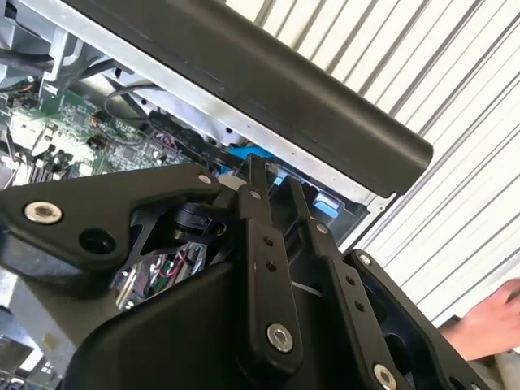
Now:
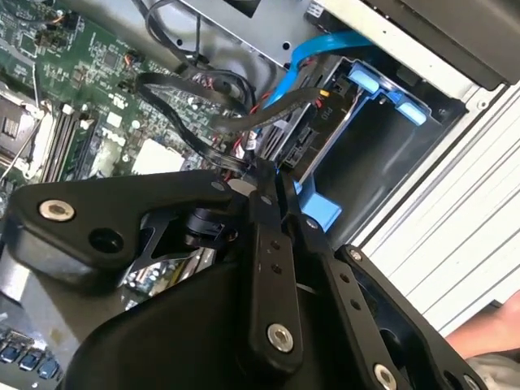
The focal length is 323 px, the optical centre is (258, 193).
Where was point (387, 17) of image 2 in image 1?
[294, 143]
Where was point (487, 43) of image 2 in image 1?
[377, 164]
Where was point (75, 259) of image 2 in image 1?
on the gripper
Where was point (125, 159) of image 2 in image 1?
hidden
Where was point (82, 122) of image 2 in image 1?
[54, 175]
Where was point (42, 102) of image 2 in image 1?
[17, 154]
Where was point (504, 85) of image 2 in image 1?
[395, 194]
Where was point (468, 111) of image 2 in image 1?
[369, 212]
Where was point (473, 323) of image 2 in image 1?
hidden
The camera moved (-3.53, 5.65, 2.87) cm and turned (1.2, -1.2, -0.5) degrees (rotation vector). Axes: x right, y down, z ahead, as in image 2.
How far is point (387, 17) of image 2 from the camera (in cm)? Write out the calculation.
In image 1: (294, 143)
Lens distortion: small
Without the rotation = (294, 143) rotated by (-1.2, 1.2, 0.5) degrees = (301, 150)
Disparity in y = 150 - 17 = 133 px
Pixels from centre = 150 - 193 = -43 px
Depth = (focal length * move down - pixels from centre * move ahead) / disparity = (323 * 5.65 - (-43) * 2.87) / 133 = (1824.95 - (-123.41)) / 133 = 1948.36 / 133 = 14.6 cm
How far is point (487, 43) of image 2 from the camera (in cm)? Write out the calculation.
In image 1: (377, 164)
Lens distortion: small
Without the rotation = (377, 164) rotated by (-1.2, 1.2, 0.5) degrees = (385, 172)
Disparity in y = 172 - 43 = 129 px
Pixels from centre = 172 - 193 = -21 px
Depth = (focal length * move down - pixels from centre * move ahead) / disparity = (323 * 5.65 - (-21) * 2.87) / 129 = (1824.95 - (-60.27)) / 129 = 1885.22 / 129 = 14.6 cm
